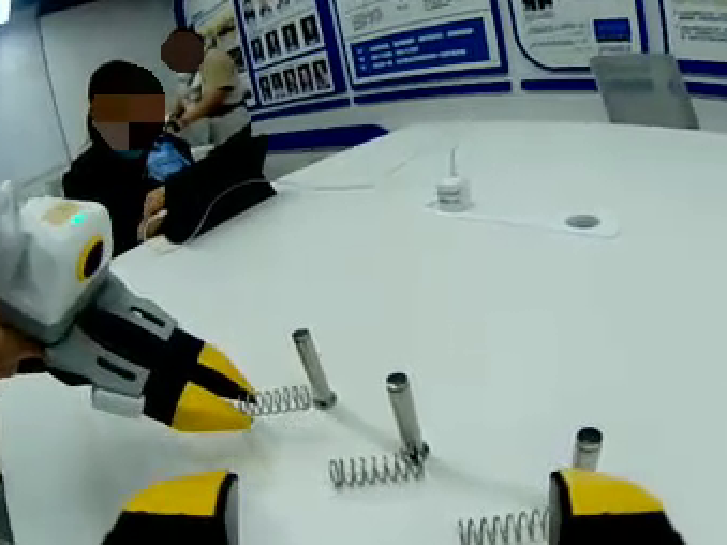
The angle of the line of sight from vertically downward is 65 degrees.
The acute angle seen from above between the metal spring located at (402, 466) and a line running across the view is 2 degrees.
